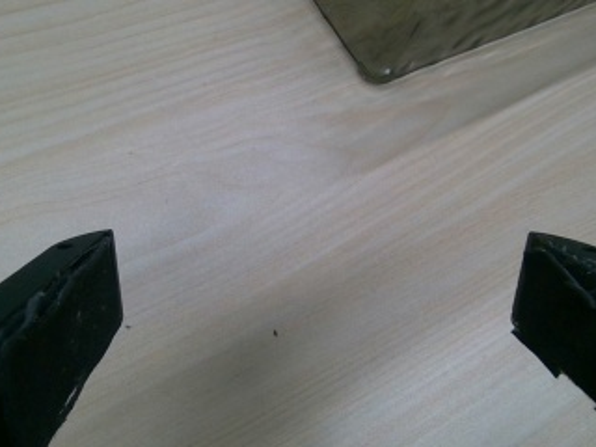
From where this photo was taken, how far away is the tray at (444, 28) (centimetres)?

18.3 cm from the camera.

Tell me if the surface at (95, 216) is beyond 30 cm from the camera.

nope

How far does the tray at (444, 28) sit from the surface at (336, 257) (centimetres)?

I'd say 11.4 cm.

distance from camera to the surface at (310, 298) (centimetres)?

The camera is 15.6 cm from the surface at (310, 298).

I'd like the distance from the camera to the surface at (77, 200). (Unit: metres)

Close to 0.156 m.

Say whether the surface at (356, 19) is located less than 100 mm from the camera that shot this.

nope

